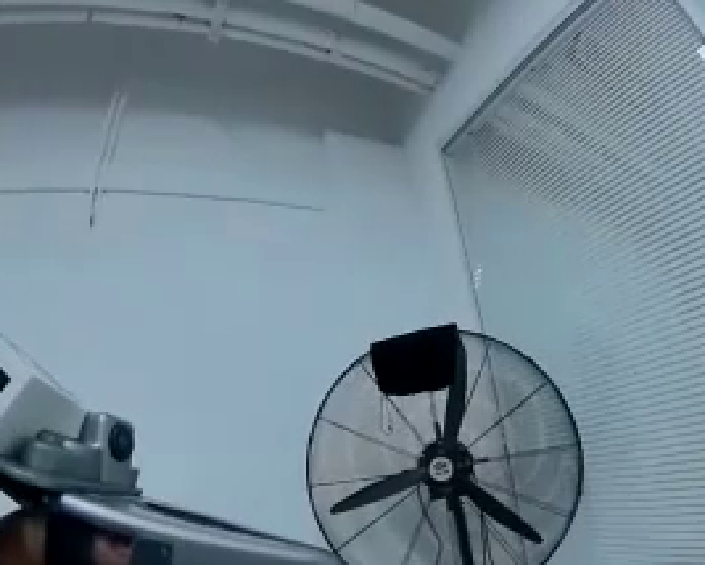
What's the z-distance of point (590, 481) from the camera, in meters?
Its depth is about 0.869 meters.
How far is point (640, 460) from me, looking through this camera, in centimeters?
75.1 centimeters, roughly.
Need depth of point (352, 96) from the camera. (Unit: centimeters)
Roughly 204.2 centimeters from the viewpoint.
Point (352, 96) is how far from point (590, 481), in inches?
Roughly 78.8 inches in a straight line.
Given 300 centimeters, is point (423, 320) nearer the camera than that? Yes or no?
yes
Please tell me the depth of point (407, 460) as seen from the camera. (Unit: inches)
Around 37.9 inches.
